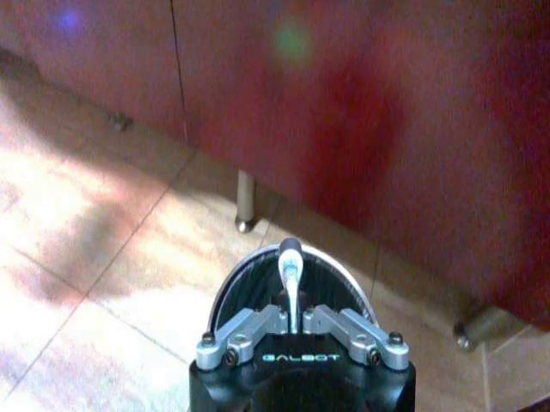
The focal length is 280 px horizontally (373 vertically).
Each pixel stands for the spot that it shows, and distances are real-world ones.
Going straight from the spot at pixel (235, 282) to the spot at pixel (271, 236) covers 38 cm.
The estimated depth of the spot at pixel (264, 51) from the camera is 45 cm.
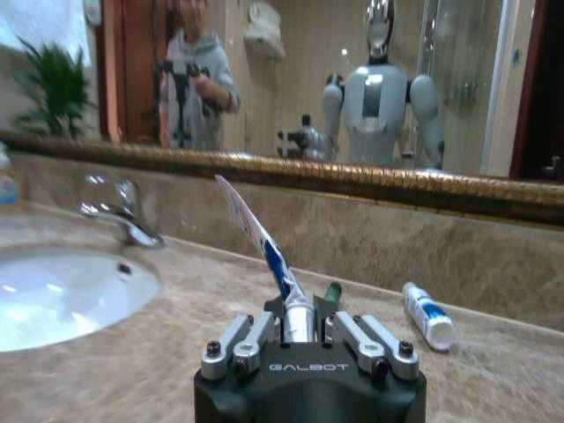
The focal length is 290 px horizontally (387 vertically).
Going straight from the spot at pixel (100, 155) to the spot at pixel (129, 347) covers 62 cm.
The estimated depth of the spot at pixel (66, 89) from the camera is 115 cm.
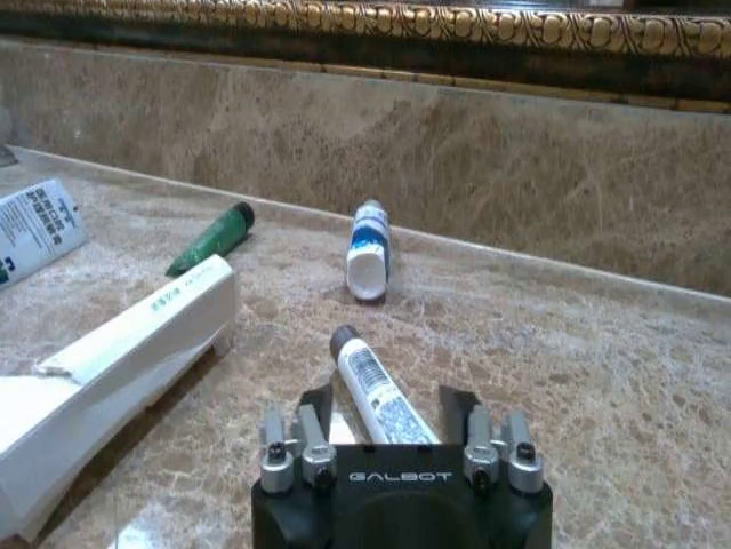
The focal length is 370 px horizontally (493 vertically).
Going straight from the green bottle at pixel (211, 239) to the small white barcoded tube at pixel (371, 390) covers 21 cm.
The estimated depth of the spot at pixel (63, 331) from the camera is 26 cm.
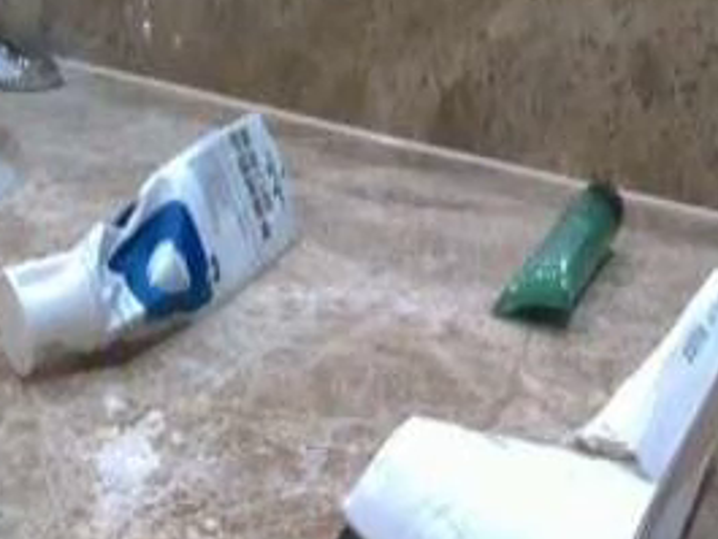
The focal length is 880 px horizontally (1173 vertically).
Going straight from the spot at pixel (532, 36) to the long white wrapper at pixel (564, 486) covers 37 cm.
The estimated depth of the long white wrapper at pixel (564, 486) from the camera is 20 cm.
